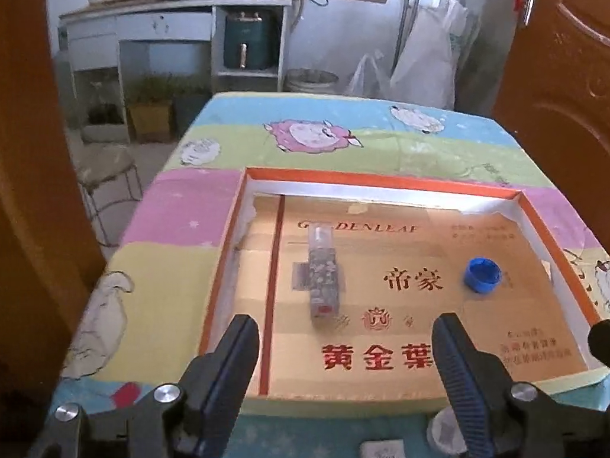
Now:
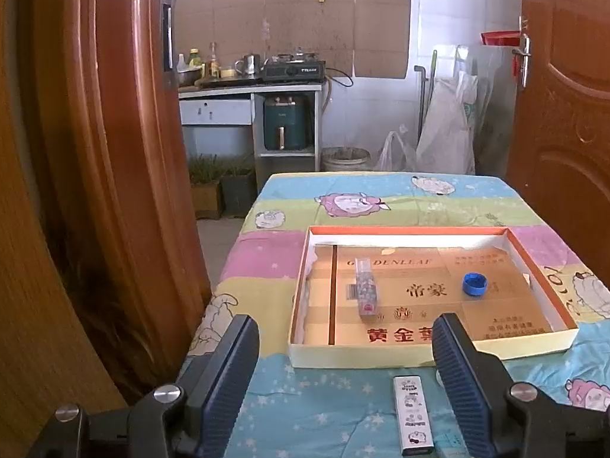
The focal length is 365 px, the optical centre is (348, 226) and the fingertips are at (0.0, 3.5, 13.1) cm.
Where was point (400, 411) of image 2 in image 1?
out of view
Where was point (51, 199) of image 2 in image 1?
out of view
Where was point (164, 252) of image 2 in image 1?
[4, 212]
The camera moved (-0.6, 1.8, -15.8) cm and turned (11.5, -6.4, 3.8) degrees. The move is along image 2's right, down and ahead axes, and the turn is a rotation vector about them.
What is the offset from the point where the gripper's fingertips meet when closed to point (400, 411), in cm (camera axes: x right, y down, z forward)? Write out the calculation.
Match in image 1: out of view, so can't triangulate
Estimated depth ≈ 27.4 cm
Right of the camera ≈ 4.3 cm
Down from the camera ≈ 15.4 cm
Offset = (right, down, depth) - fingertips = (4.3, 15.4, 27.4) - (0.0, 3.5, 13.1) = (4.3, 11.9, 14.3) cm
If I closed now, would that point be between the fingertips? no
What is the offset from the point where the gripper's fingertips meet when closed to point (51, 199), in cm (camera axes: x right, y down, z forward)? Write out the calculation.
Match in image 1: out of view, so can't triangulate
Estimated depth ≈ 21.8 cm
Right of the camera ≈ -23.7 cm
Down from the camera ≈ -2.2 cm
Offset = (right, down, depth) - fingertips = (-23.7, -2.2, 21.8) - (0.0, 3.5, 13.1) = (-23.7, -5.7, 8.7) cm
If I closed now, would that point be between the fingertips? no
